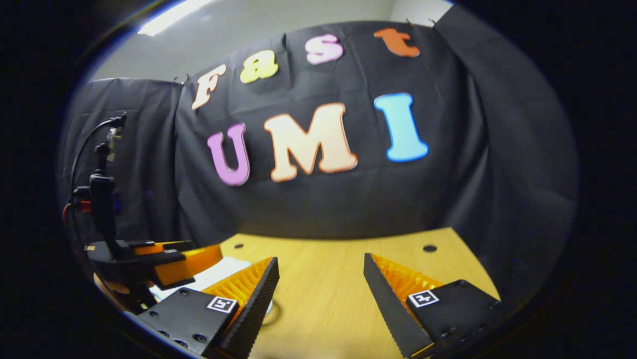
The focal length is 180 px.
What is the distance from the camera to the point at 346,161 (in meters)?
0.699

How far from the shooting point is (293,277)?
51.5 centimetres

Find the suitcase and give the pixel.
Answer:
(217, 274)

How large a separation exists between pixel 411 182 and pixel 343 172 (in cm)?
28.0

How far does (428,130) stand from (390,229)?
0.500 metres

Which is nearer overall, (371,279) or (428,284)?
(428,284)

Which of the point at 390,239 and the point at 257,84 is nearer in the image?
the point at 390,239

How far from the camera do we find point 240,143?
768 millimetres

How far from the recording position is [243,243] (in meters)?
0.804

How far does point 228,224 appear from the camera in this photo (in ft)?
2.993

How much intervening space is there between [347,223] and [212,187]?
0.761 m

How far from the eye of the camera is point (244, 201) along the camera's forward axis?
82.9 cm

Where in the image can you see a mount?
[100,200]

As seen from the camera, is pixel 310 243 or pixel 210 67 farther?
pixel 210 67

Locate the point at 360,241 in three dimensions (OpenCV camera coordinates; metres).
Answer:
(0.181, 0.305, 0.708)

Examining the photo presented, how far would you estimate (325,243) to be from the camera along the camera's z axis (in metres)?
0.743

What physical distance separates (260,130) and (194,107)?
2.167 feet

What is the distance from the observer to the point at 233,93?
31.76 inches

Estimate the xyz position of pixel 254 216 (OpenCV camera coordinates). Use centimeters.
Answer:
(-32.7, 21.1, 83.8)
